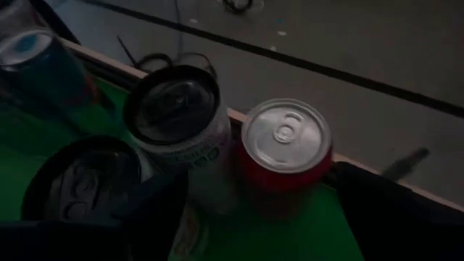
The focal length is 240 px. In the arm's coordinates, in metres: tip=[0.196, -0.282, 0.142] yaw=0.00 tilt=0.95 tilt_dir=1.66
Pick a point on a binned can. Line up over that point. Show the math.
Binned can: at (286, 144)
Spot straight below the gripper: (261, 233)
Error right in the picture: about 0.019 m
Error up in the picture: about 0.029 m
Picture right, in the arm's axes = (cos(yaw), sin(yaw)) = (cos(0.00), sin(0.00)) = (1.000, 0.000)
Picture up, in the arm's axes = (-sin(yaw), cos(yaw)) = (0.000, 1.000)
Move = error right * picture right + error up * picture up = 0.019 * (1.000, 0.000) + 0.029 * (0.000, 1.000) = (0.019, 0.029) m
Target = tip + move = (0.196, -0.282) + (0.019, 0.029) = (0.215, -0.253) m
Length of the move = sqrt(0.019^2 + 0.029^2) = 0.035 m
Lined up already (within 0.02 m)? 0.035 >= 0.02, so no
